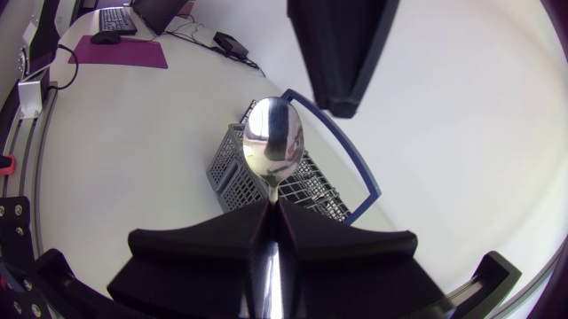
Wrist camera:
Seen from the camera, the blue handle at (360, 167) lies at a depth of 0.233 m.
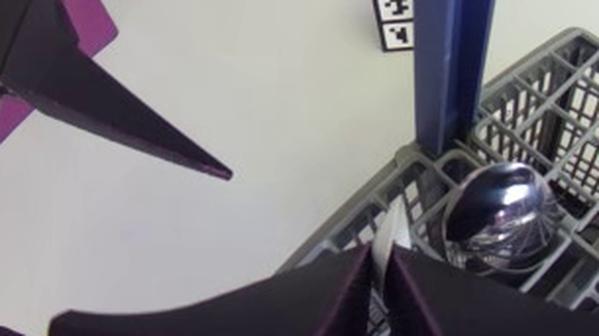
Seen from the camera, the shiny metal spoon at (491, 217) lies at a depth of 0.105 m.
